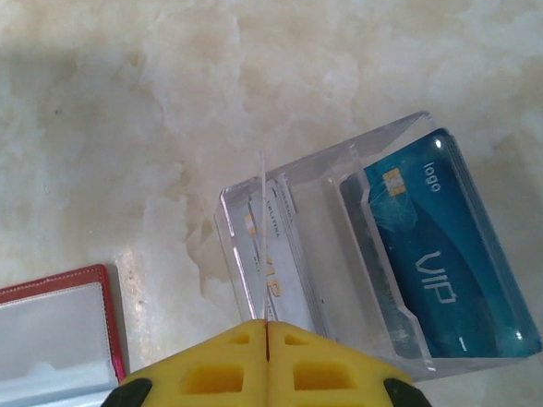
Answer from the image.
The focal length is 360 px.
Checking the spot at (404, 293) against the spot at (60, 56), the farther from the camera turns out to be the spot at (60, 56).
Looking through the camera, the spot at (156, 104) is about 0.244m away.
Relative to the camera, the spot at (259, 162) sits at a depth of 0.225m.
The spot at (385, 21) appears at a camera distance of 0.226m.
